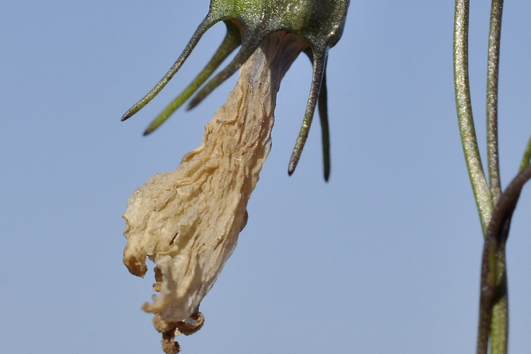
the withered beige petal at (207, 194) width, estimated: 0.2in
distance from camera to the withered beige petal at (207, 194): 2.8in
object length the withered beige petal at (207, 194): 0.6in
